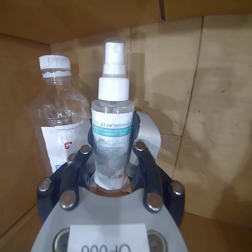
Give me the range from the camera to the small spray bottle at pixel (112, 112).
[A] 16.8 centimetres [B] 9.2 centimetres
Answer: [B]
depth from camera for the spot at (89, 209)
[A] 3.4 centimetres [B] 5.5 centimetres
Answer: [B]
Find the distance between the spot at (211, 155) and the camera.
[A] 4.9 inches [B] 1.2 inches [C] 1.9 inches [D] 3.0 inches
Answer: [A]
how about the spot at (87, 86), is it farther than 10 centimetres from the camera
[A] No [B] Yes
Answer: [B]
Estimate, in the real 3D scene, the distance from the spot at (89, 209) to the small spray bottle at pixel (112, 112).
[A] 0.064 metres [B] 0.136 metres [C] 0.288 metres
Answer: [A]
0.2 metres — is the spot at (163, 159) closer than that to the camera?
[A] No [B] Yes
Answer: [B]
